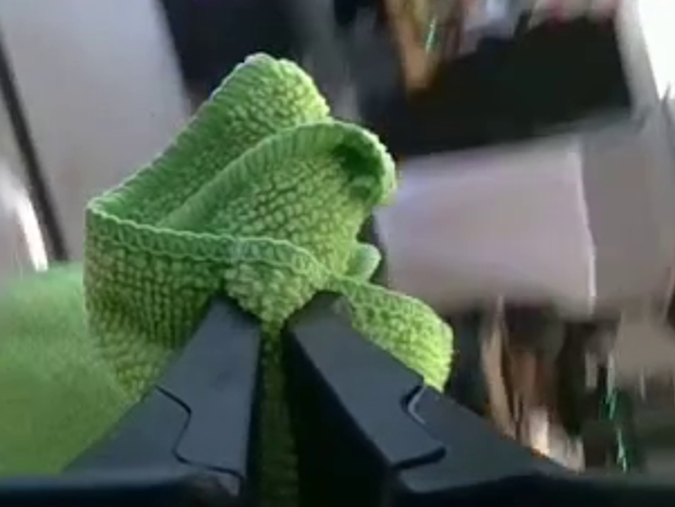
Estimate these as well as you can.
(1) Estimate the distance between the camera and the light green towel near column 256, row 252.
Solution: 10.3 centimeters
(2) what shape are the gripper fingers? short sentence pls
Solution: They're wedge-shaped, tapering toward the tips.
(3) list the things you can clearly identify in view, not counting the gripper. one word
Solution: Cloth
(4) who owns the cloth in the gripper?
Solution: Can't tell who owns it from a photo.
